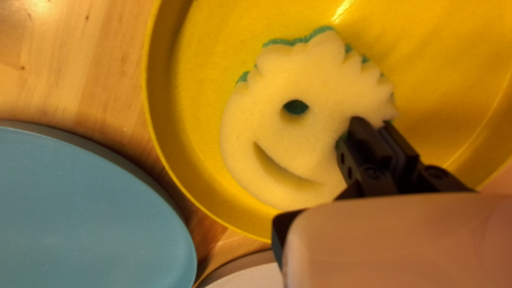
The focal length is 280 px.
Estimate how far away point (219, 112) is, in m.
0.189
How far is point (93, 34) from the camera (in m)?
0.162
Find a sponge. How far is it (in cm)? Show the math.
Pixel: (288, 144)
Edge pixels: (249, 193), (351, 49)
Span in pixels = sqrt((351 - 249)^2 + (193 - 49)^2) = 176 px
True span ≈ 9.6 cm
Distance = focal length * true span / span in pixels = 280 * 9.6 / 176 = 15.3 cm
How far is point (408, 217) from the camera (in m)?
0.073
